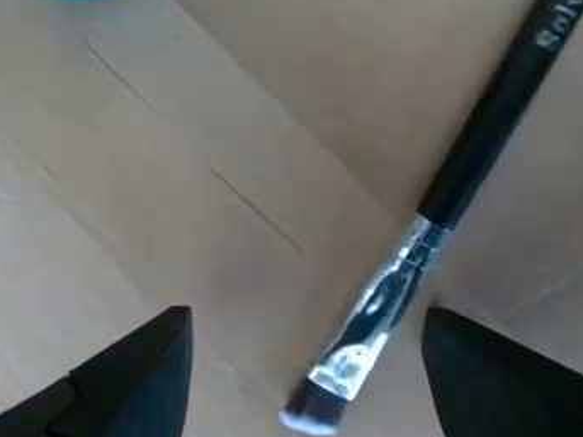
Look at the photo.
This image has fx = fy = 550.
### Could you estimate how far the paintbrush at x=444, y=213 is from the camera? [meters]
Depth: 0.10m.

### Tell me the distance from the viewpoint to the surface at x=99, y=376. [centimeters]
That's 7cm.

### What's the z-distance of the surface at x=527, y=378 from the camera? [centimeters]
Close to 8cm.

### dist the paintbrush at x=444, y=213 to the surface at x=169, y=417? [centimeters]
6cm

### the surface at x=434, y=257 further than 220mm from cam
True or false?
False

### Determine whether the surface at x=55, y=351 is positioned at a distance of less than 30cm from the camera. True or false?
True

